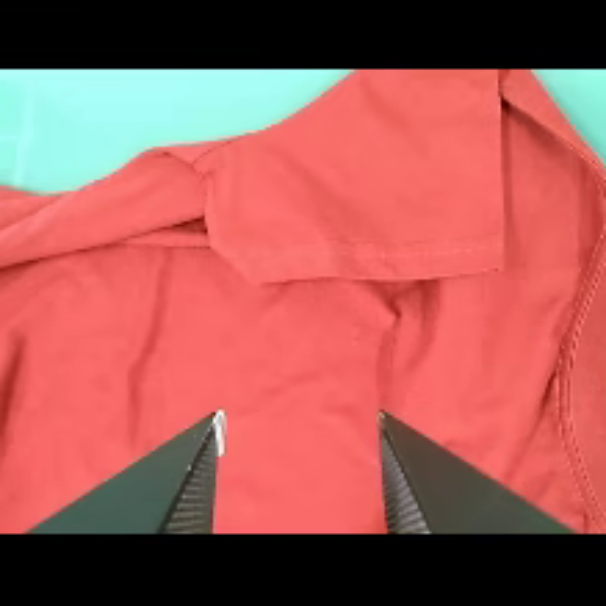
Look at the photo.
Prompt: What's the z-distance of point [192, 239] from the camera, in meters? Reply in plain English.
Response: 0.436m from the camera.

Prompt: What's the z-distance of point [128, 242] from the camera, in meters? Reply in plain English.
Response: 0.444m from the camera.

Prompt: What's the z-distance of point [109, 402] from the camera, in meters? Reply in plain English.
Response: 0.445m from the camera.

